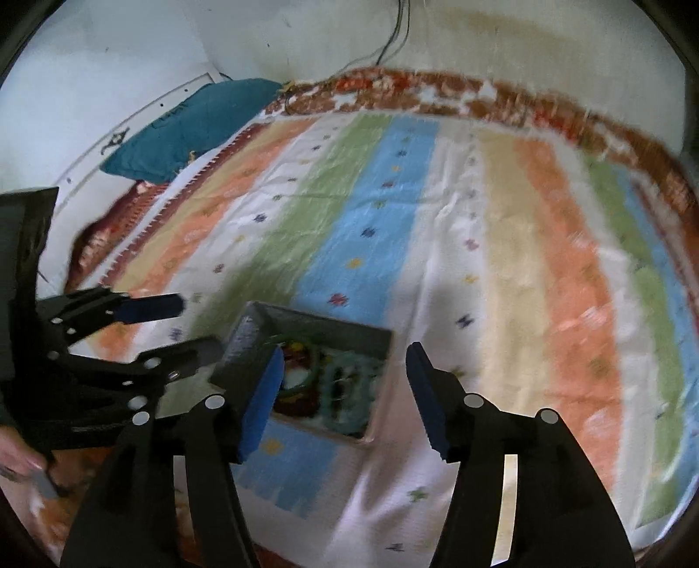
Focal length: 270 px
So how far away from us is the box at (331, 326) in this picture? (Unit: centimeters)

The estimated depth of the box at (331, 326) from the camera is 23 centimeters.

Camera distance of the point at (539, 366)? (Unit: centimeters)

From the viewpoint of this photo, the point at (539, 366) is 22 centimeters away.

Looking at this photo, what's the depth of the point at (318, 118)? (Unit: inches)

The z-distance from the camera to the point at (318, 118) is 27 inches.

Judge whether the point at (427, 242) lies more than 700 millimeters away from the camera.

No.

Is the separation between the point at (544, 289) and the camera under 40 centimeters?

Yes.

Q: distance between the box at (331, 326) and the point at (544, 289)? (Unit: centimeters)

In the real scene, the box at (331, 326) and the point at (544, 289) are separated by 26 centimeters, point to point.

